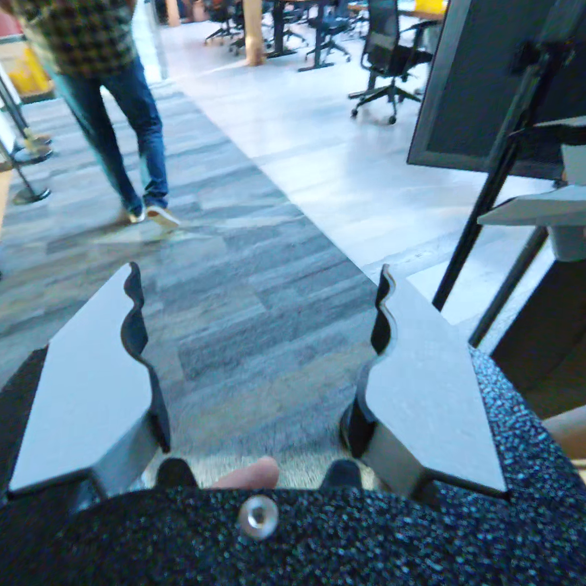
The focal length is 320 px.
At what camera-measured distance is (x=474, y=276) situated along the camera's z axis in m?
1.70

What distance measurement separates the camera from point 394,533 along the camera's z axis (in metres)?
0.05

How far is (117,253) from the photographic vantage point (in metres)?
1.83

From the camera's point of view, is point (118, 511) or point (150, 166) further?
point (150, 166)

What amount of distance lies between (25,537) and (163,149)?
2.10 metres

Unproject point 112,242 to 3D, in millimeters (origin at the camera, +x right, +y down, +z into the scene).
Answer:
(-1129, -311, 1896)

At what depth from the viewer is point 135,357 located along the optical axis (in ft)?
0.27

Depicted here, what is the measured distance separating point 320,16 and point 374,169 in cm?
302.3

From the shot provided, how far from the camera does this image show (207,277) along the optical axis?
1.70m

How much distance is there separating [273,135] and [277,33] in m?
3.16

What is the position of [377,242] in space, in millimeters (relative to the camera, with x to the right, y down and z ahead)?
(458, -285, 1895)

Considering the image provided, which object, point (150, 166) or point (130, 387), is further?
point (150, 166)

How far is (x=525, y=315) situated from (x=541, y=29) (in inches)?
16.12

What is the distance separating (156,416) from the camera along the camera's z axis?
6.7cm

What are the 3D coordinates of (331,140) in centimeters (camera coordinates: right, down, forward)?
(31.0, -132.0, 286.2)

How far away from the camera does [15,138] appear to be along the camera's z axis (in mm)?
2819

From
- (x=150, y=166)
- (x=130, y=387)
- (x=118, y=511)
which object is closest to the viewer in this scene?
(x=118, y=511)

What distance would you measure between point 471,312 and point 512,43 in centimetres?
129.4

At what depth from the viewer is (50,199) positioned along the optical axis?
225.8cm

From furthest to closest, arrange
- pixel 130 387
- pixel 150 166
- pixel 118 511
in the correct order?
pixel 150 166
pixel 130 387
pixel 118 511

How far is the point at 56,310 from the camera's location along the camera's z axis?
151.8 cm

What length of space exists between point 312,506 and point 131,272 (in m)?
0.10
